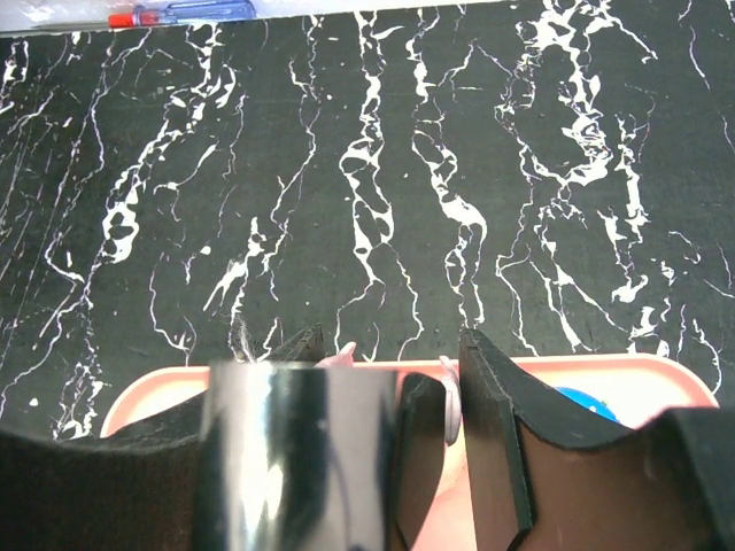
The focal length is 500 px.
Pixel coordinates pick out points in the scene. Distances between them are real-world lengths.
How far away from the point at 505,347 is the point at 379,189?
12.4 centimetres

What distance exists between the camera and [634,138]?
0.959 ft

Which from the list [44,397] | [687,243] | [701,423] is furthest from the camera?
[44,397]

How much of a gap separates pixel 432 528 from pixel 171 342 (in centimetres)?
17.6

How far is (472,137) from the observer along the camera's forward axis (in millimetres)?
313

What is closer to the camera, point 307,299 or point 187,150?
point 307,299

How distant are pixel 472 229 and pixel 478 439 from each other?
7.96 inches

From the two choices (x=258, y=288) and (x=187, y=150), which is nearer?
(x=258, y=288)

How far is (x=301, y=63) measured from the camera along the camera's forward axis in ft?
1.189

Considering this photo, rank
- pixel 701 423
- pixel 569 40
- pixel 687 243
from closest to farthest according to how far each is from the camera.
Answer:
1. pixel 701 423
2. pixel 687 243
3. pixel 569 40

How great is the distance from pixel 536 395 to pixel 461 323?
0.181 metres

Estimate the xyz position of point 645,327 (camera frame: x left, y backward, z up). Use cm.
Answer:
(-14.7, -24.9, -2.8)

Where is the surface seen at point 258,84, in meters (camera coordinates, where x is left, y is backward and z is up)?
(0.076, -0.362, 0.136)

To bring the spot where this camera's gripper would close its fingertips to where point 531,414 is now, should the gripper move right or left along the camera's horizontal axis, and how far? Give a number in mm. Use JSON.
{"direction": "right", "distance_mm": 20}

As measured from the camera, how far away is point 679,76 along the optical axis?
30.4 cm

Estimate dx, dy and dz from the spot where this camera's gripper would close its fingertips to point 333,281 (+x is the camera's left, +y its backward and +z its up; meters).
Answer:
(0.025, -0.143, 0.015)

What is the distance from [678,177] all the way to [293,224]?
0.232 meters

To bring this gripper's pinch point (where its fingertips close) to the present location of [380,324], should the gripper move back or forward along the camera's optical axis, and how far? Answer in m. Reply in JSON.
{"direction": "forward", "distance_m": 0.128}

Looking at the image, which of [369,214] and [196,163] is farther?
[196,163]

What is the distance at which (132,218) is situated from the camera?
335 millimetres

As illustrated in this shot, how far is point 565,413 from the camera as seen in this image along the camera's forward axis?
7.9 cm

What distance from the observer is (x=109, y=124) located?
1.218 ft

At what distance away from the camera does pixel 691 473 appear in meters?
0.030

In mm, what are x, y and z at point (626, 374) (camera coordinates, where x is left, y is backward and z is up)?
(-130, -238, -50)

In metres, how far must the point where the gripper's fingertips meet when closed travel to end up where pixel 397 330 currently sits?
0.126

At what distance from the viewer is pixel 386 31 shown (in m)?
0.361

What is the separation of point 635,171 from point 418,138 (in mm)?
135
